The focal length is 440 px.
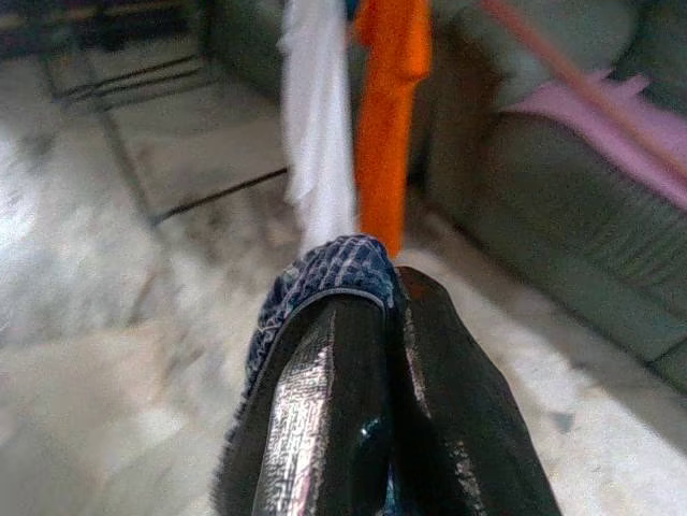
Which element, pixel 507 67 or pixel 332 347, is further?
pixel 507 67

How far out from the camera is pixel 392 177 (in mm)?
803

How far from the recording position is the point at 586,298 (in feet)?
3.023

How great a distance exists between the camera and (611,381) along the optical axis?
2.974 ft

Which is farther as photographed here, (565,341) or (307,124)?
(565,341)

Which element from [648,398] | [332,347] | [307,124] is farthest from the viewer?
[648,398]

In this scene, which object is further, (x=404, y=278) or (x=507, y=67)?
(x=507, y=67)

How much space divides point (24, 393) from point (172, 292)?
0.307 metres

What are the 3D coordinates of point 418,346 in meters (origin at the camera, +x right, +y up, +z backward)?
(0.010, -0.013, -0.064)

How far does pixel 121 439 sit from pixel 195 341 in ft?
0.674

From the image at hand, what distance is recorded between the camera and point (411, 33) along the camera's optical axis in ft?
1.965

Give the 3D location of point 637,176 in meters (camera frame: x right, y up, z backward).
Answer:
(0.481, 0.136, -0.720)

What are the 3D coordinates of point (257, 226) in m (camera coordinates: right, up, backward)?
(-0.224, 0.079, -1.079)

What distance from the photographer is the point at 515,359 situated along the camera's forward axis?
2.985 feet

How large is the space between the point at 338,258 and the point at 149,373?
2.783 feet

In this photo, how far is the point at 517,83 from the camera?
843 millimetres

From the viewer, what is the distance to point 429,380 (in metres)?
0.060

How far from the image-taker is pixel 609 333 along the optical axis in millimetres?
933

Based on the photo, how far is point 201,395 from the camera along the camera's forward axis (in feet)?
2.603

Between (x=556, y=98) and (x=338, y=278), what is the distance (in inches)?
36.75

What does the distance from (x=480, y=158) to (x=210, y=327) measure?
0.676 meters

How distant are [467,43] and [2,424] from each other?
1.114 metres

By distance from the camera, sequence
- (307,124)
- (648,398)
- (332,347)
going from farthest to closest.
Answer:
(648,398) → (307,124) → (332,347)
